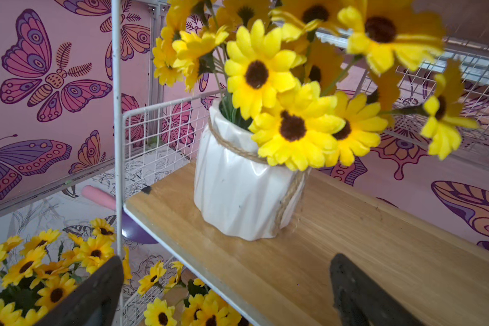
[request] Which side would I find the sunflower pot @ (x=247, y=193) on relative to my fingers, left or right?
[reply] Right, no doubt.
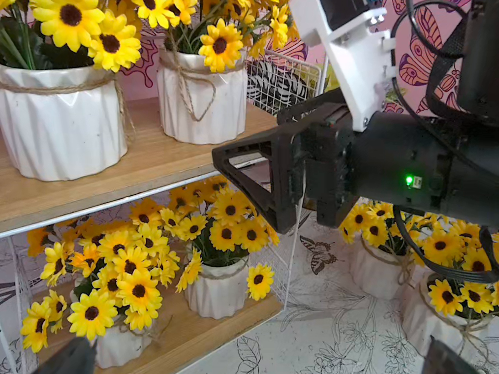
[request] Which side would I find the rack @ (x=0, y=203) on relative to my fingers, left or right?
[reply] Left, no doubt.
